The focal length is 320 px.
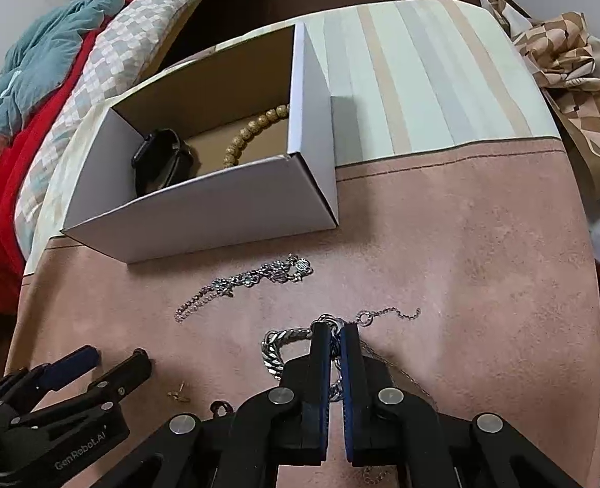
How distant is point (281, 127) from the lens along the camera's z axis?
0.227 m

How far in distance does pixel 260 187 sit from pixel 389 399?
0.341 ft

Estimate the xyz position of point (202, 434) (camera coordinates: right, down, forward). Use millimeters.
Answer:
(-24, 44, 62)

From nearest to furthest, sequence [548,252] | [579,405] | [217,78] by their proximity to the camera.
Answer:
[579,405], [548,252], [217,78]

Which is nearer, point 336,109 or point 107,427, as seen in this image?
point 107,427

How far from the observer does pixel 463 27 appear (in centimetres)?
20.5

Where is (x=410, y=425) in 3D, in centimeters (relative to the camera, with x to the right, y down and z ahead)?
(2.3, 4.0, 5.9)

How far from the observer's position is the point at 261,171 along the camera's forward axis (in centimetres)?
13.1

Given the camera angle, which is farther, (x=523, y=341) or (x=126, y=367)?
(x=126, y=367)

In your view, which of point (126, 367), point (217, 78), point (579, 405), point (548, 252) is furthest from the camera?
point (217, 78)

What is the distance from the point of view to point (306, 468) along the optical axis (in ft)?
0.447

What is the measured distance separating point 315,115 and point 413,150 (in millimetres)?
68

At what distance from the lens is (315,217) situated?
0.169 metres

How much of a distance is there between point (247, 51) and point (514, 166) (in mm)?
190

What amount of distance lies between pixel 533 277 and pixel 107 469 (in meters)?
0.325

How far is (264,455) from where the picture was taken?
0.054 meters

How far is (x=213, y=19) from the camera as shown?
4.733 ft

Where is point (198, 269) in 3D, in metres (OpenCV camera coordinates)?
(-0.068, 0.017, 0.206)

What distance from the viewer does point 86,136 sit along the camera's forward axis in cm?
37.2

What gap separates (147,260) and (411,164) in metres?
0.201

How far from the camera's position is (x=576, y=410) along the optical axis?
9.7cm

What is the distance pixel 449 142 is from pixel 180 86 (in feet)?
0.649

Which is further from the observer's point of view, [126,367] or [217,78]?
[217,78]
